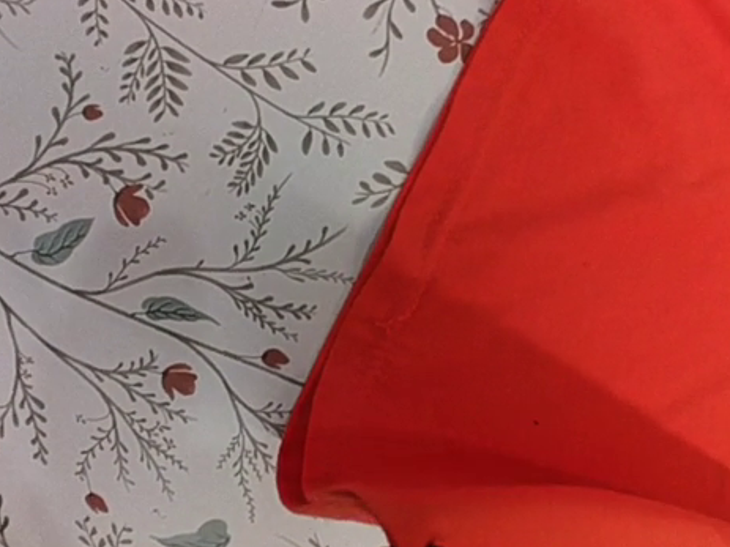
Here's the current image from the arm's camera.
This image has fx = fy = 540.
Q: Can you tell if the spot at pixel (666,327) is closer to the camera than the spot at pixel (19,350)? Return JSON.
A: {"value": false}
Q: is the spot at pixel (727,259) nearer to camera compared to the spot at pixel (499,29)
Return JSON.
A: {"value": false}
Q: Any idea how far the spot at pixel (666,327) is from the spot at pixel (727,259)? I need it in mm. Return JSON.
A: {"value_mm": 45}
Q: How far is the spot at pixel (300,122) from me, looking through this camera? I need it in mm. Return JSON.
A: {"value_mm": 161}
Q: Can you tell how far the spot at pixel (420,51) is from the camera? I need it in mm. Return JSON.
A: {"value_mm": 165}
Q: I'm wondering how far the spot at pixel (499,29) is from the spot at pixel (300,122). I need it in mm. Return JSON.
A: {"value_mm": 75}
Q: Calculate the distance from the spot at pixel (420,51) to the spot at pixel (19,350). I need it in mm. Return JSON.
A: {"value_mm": 164}
